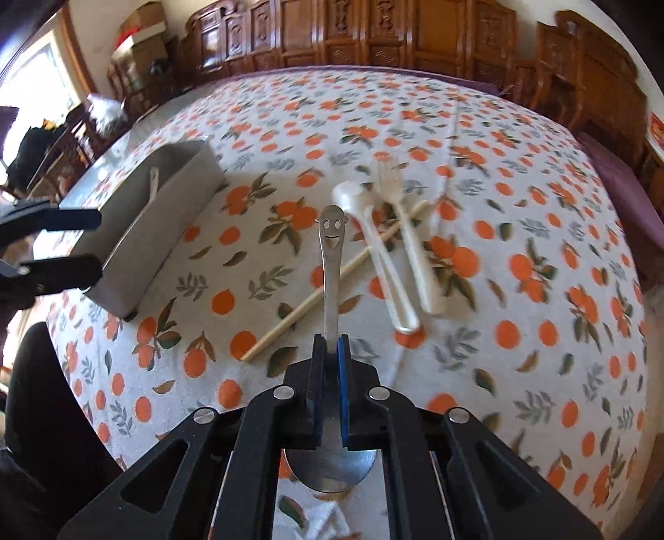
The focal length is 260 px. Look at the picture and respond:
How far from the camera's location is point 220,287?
18.9 cm

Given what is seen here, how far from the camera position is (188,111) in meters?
0.50

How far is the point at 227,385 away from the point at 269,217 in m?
0.15

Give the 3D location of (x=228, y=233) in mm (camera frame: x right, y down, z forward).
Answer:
(-93, -42, 218)

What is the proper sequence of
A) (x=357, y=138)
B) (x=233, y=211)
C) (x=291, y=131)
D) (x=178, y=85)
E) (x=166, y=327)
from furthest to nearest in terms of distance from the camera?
(x=178, y=85)
(x=291, y=131)
(x=357, y=138)
(x=233, y=211)
(x=166, y=327)

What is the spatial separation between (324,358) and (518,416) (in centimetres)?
13.5

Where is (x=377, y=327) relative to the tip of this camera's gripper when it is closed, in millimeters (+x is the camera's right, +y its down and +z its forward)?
(29, -6, 30)

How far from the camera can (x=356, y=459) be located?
3.35 inches

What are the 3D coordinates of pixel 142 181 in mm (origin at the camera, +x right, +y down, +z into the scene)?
(-247, -130, 251)

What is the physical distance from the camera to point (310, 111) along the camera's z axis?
0.34m

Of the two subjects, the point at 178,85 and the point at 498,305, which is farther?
the point at 178,85

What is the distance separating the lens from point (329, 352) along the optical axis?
115 millimetres

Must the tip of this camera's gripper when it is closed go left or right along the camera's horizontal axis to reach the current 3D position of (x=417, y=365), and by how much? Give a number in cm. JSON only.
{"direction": "right", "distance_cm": 5.1}

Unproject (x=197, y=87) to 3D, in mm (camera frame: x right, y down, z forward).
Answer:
(-918, -1328, 1204)

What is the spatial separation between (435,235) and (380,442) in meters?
0.17

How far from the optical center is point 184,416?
0.14 meters

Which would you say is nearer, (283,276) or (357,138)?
(283,276)

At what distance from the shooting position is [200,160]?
0.709ft

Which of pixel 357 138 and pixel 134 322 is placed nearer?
pixel 134 322

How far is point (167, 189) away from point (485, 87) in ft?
3.78

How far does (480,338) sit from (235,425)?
150 mm

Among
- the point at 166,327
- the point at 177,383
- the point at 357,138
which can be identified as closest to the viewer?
the point at 177,383

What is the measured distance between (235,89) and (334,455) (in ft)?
2.60

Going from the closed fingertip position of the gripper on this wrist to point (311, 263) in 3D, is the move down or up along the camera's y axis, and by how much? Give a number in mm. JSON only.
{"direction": "up", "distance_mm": 49}

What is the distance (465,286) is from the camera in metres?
0.17

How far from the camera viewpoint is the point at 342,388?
85 mm

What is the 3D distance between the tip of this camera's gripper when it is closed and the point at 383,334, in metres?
0.04
